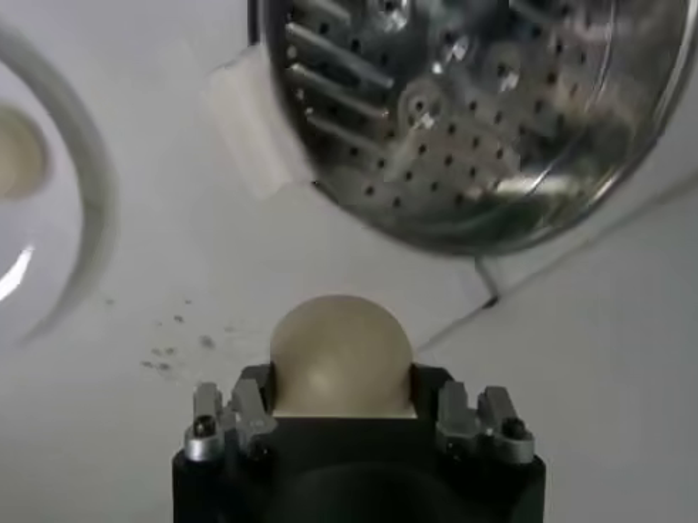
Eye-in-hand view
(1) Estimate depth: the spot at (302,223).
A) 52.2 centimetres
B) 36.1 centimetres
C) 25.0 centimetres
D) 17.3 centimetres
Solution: A
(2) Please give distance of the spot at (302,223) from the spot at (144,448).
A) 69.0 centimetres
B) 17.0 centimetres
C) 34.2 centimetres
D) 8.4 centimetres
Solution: C
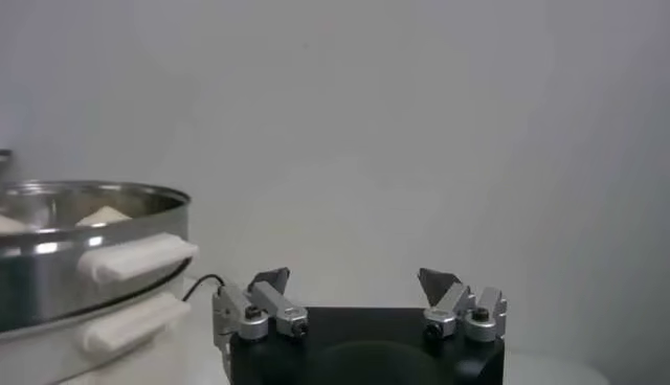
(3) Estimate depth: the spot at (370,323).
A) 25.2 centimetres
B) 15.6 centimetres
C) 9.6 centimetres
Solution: B
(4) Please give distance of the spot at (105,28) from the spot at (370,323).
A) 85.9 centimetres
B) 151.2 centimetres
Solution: A
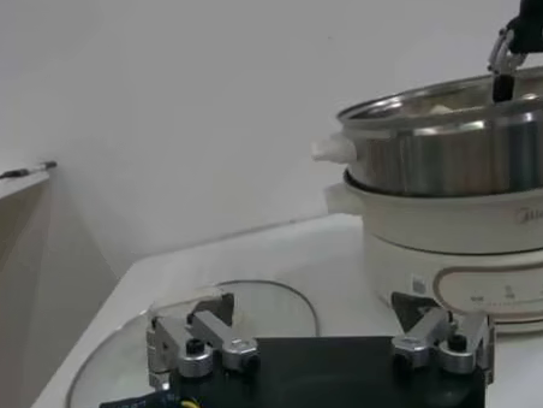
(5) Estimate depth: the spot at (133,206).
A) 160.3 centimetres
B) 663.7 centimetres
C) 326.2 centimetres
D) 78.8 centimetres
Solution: D
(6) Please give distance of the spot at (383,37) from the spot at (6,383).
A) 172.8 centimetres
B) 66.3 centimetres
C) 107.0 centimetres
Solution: C
